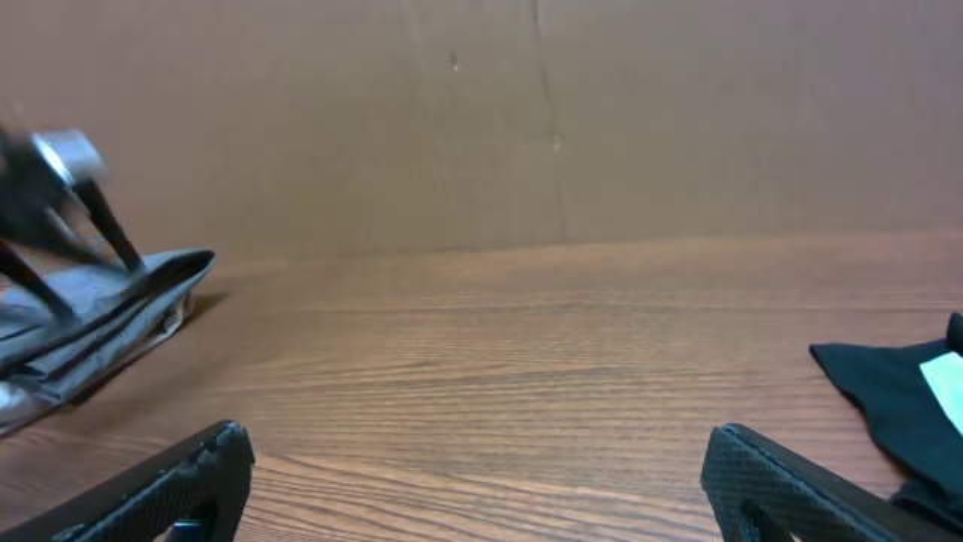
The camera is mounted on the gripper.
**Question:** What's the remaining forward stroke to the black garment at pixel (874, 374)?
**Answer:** 20.0cm.

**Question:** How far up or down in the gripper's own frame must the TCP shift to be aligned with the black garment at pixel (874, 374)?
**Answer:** 13.1cm down.

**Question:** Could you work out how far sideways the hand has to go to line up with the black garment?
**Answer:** 27.0cm to the right.

